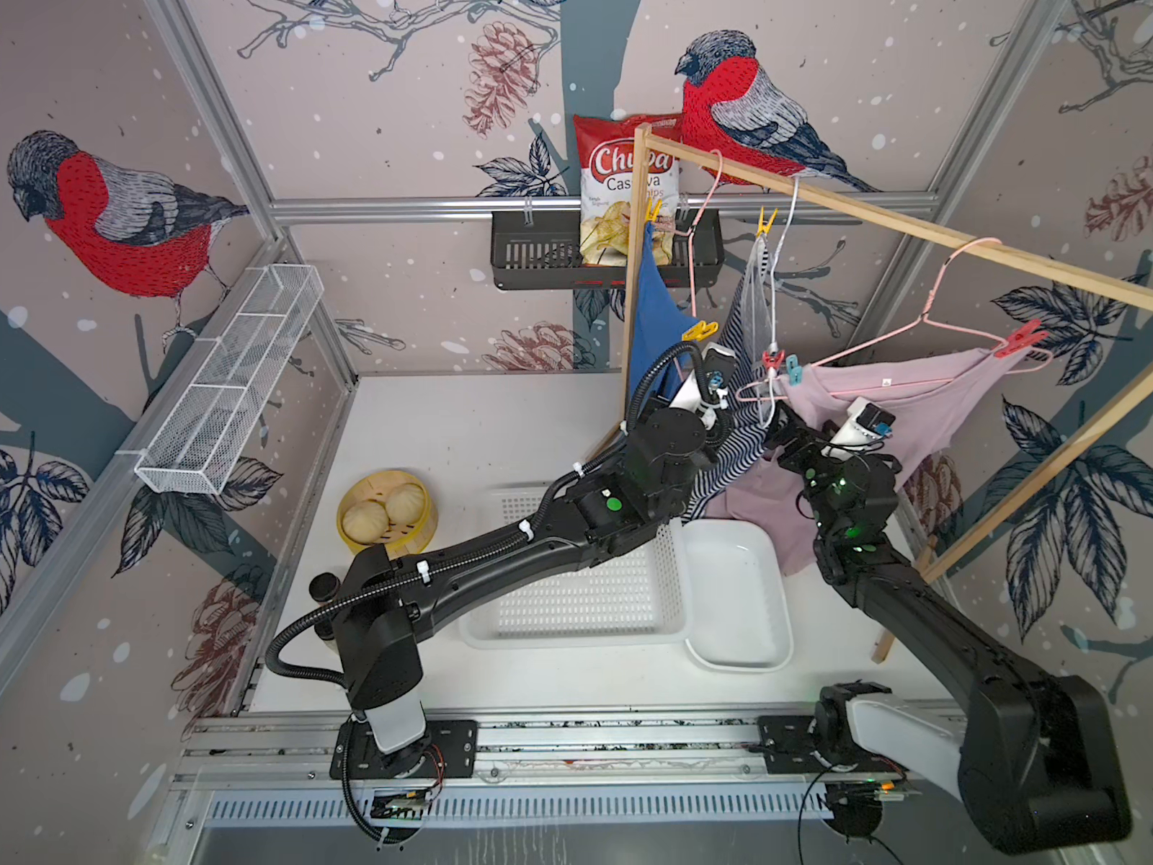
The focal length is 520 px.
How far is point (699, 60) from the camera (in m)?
0.807
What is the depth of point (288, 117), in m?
0.848
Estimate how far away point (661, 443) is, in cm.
48.4
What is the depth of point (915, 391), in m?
0.706
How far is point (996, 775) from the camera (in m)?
0.413
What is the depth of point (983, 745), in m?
0.424
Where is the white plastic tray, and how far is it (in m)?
(733, 610), 0.879 m
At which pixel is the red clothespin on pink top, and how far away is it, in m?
(1027, 334), 0.639 m
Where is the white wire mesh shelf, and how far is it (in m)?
(192, 450), 0.708 m
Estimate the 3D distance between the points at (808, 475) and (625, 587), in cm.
36.4
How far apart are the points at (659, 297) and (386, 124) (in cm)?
54.3
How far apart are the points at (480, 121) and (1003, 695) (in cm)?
98.4
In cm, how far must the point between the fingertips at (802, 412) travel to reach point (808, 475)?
12.9
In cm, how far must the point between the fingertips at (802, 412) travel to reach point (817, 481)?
14.2
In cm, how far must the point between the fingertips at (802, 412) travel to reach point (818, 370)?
15.9
